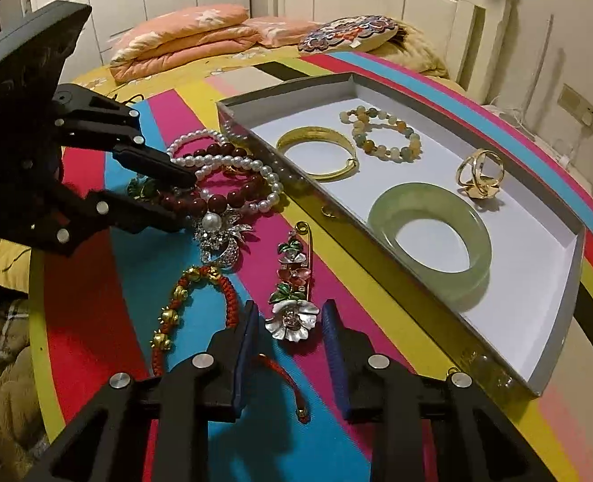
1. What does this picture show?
Black robot grippers are over a colourful striped surface with assorted jewellery, some of it in a shallow tray, and a bed with pillows is in the background.
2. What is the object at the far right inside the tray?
A gold-coloured ring.
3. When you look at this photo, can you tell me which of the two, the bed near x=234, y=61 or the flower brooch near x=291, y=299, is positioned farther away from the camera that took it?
the bed
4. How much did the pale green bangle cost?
Can't tell from the photo.
